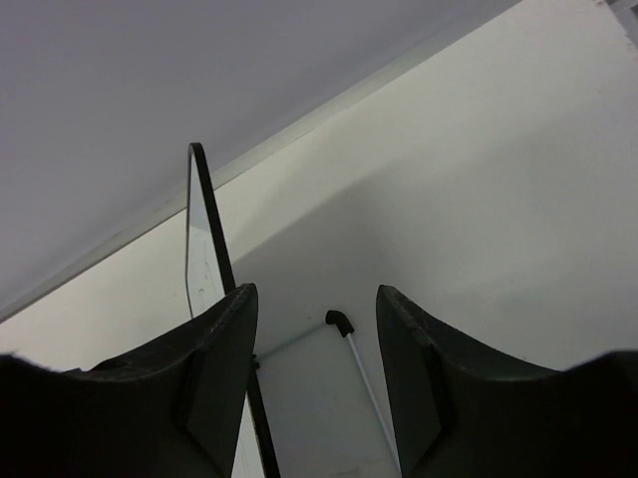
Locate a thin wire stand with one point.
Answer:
(343,329)

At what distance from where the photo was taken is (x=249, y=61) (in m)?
0.32

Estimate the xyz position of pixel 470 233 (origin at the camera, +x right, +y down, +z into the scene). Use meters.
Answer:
(0.104, -0.003, 0.266)

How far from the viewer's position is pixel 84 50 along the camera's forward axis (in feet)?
0.90

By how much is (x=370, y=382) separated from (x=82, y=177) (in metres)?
0.35

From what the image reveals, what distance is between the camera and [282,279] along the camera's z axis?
347 millimetres

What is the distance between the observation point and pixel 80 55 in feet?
0.91

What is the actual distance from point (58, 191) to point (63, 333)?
0.23 m

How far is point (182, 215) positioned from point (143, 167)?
6.7cm

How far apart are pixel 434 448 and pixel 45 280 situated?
697 millimetres

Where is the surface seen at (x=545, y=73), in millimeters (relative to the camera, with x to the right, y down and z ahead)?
(154, -111, 261)

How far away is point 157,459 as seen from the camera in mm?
66

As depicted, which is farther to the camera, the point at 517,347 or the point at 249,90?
the point at 249,90

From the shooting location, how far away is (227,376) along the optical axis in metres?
0.10

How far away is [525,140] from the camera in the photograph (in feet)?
0.85

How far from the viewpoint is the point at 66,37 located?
0.26m

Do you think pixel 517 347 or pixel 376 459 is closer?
pixel 517 347

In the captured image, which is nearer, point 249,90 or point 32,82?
point 32,82
